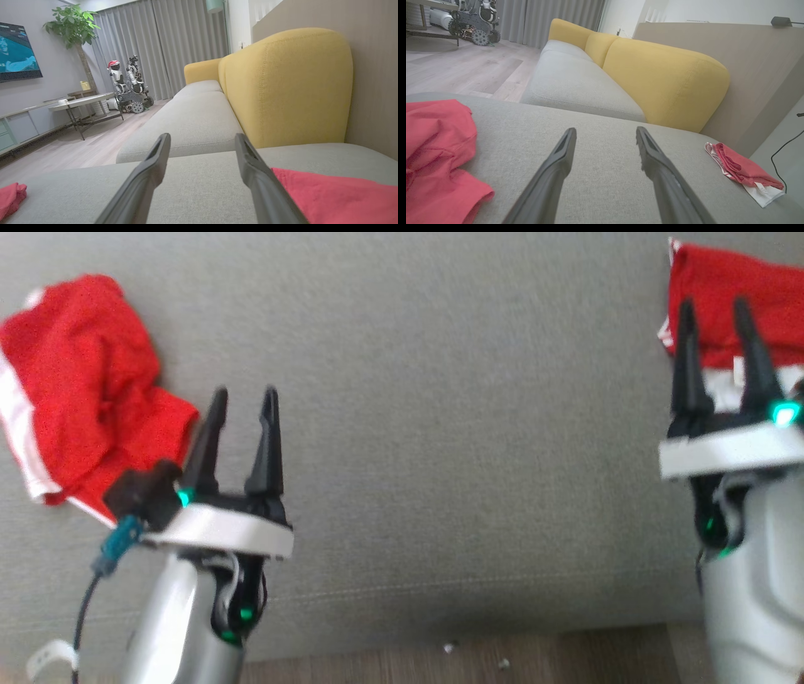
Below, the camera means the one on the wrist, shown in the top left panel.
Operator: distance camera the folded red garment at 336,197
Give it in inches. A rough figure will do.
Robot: 8
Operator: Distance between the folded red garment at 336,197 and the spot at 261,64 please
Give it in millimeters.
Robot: 411
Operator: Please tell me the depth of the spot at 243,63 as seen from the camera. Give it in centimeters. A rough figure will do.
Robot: 71
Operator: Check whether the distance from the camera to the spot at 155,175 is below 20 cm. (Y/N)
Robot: Y.
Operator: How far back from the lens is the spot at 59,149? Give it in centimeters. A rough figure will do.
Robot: 178
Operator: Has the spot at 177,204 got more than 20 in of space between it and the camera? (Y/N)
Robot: N.
